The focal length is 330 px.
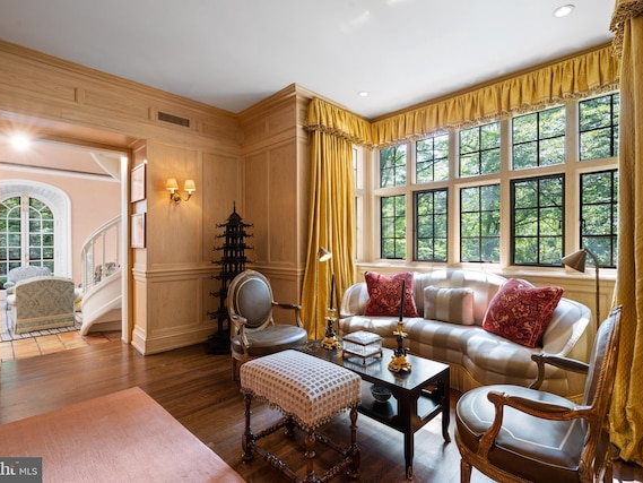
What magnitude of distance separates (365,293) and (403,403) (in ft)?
6.57

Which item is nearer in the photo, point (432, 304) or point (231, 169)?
point (432, 304)

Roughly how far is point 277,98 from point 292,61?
30.2 inches

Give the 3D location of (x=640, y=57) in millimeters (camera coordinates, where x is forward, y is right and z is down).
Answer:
(2016, 1952, -1127)

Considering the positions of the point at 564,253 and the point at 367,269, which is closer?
the point at 564,253

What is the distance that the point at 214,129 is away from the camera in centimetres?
431

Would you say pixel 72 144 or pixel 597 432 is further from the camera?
pixel 72 144

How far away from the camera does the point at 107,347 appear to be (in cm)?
407

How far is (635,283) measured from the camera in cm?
202

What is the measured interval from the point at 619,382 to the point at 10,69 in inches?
207

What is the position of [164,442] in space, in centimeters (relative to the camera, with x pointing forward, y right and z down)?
(211, -99, 126)

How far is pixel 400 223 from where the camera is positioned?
451cm

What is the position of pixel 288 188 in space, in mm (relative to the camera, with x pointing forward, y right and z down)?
(3978, -389, -633)

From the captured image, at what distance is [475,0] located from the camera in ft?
7.74

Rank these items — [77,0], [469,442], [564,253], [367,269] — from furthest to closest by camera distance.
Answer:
1. [367,269]
2. [564,253]
3. [77,0]
4. [469,442]

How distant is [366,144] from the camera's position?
177 inches

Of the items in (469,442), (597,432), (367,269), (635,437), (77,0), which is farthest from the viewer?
(367,269)

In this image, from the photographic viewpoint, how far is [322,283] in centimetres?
395

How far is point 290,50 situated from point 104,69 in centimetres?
191

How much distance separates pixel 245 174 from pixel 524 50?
337 cm

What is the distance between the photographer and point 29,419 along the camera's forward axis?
241cm

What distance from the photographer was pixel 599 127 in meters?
3.05

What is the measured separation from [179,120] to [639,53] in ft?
13.6
